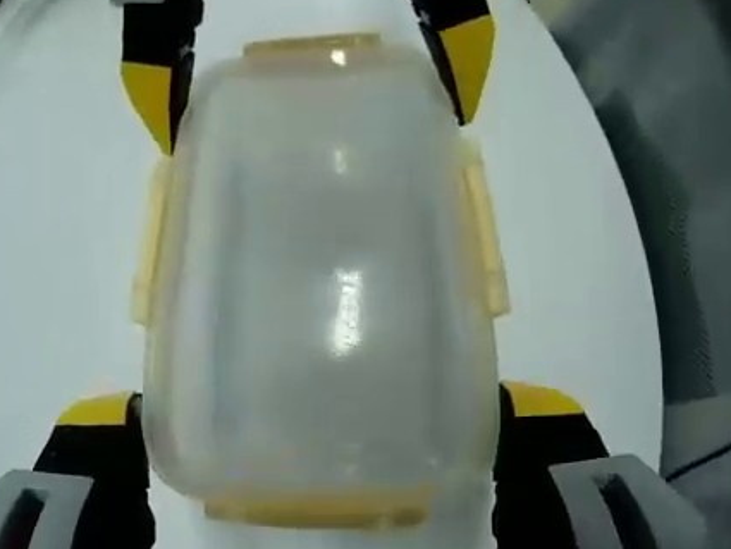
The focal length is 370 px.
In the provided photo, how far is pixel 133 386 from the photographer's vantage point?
0.160 metres

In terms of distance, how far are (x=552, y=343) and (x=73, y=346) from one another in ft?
0.886

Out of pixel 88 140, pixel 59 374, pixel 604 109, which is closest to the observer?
pixel 59 374

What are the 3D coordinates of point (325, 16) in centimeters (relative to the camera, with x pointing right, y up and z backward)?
(-2.6, 20.4, -23.7)

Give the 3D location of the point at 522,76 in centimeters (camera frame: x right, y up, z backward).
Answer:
(12.2, 14.0, -22.4)

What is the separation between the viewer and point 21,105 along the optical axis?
0.214m

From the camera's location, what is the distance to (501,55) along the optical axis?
0.753 feet

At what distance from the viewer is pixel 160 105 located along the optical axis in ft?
0.349

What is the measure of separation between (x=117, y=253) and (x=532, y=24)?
372 mm

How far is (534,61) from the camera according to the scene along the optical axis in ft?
0.756

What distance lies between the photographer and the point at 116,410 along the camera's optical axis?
80 mm

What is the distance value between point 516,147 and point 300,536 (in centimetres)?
25.1

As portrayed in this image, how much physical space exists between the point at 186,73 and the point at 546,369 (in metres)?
0.213

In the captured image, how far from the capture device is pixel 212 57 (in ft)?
0.731

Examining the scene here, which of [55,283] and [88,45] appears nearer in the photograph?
[55,283]

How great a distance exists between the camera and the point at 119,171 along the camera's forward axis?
0.194 m

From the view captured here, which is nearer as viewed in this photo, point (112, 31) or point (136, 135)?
point (136, 135)

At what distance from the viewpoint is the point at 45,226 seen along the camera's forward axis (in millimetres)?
182

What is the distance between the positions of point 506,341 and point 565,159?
125 mm

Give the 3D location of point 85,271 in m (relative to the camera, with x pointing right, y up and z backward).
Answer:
(-0.169, -0.004, -0.175)

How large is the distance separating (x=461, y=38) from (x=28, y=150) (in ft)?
1.108

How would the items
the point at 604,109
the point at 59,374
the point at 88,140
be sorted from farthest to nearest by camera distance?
the point at 604,109 > the point at 88,140 > the point at 59,374

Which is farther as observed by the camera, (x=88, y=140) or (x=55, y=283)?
(x=88, y=140)
